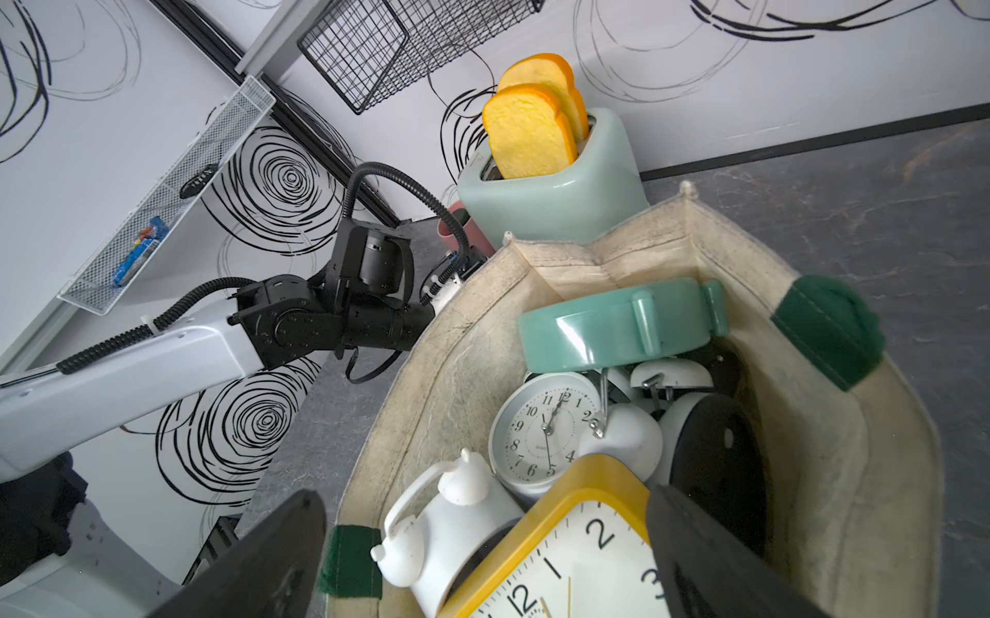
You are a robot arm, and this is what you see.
what in-plane offset gets the end effector aligned with the yellow clock located at (572, 565) in the wrist cam view
(Unit: cm)

3.9 centimeters to the right, 7.8 centimeters down.

If the hand keeps moving straight where it points, how far until the fingertips are level with the white clock located at (541, 421), in cm?

Roughly 15.8 centimeters.

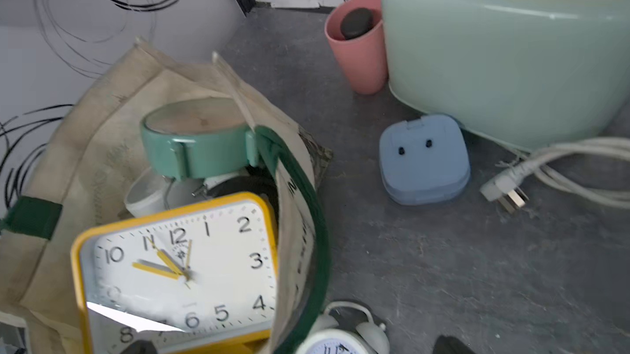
If the hand keeps moving straight where it points, how far until the fingertips are level with the blue compact located at (424, 164), in cm?

Roughly 23.7 centimeters.

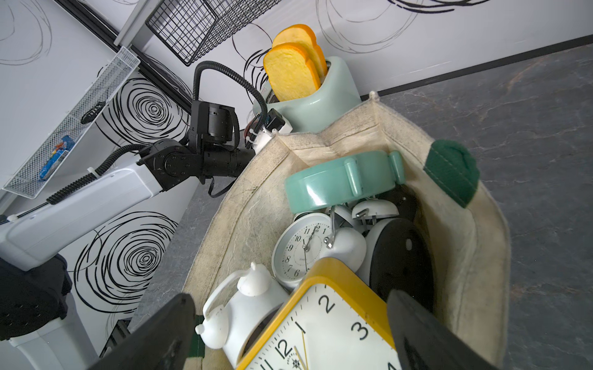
If the hand keeps moving straight where it points, how far until the fingertips are level with the yellow clock located at (328, 330), in cm?

Roughly 2.7 centimeters.

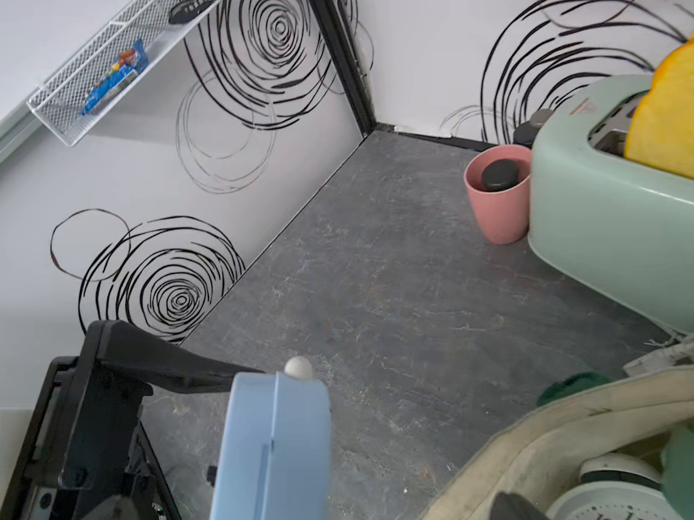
If the hand keeps moving straight where it points, how far until the fingertips are level with the white clock located at (619, 517), in cm?

Roughly 10.0 centimeters.

